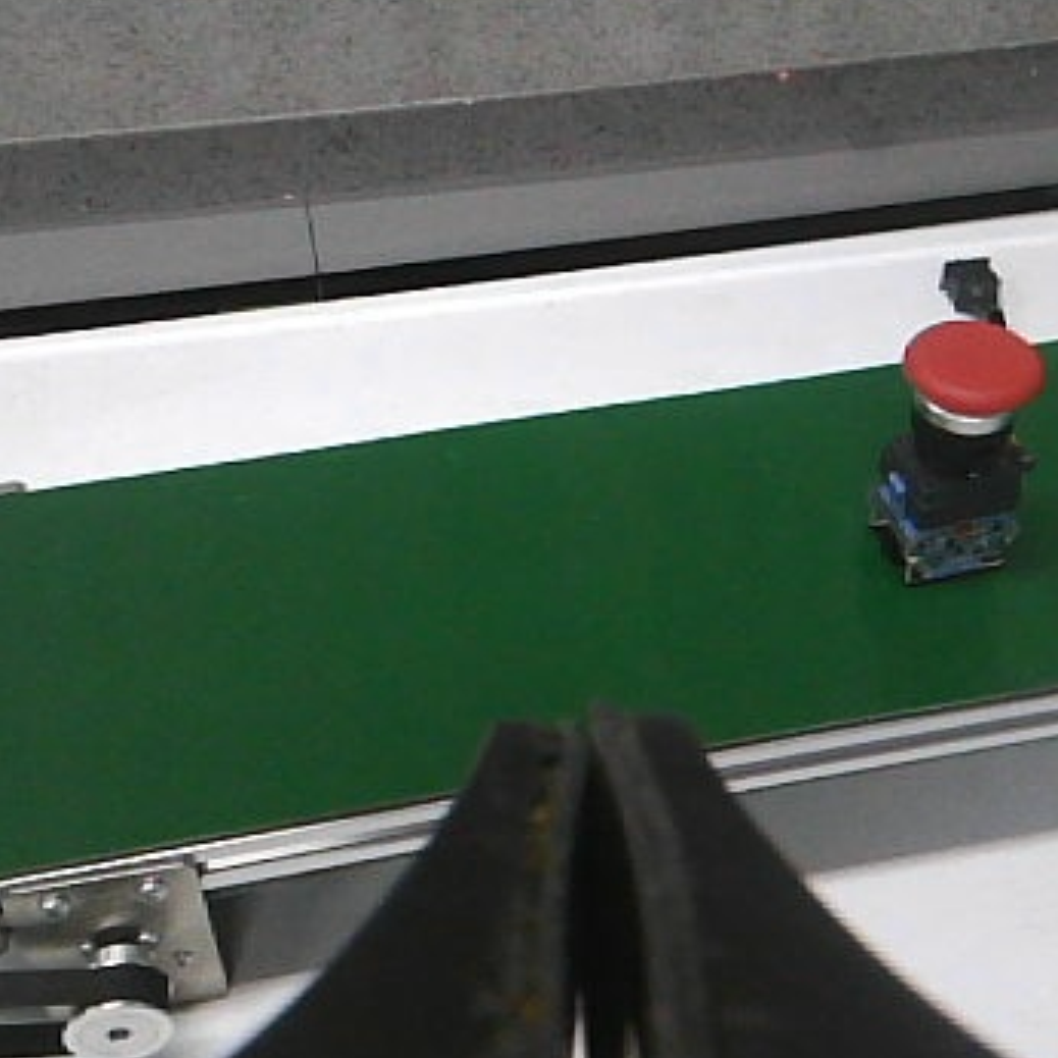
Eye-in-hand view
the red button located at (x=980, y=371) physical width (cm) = 3.7
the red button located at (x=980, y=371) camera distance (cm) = 40.9
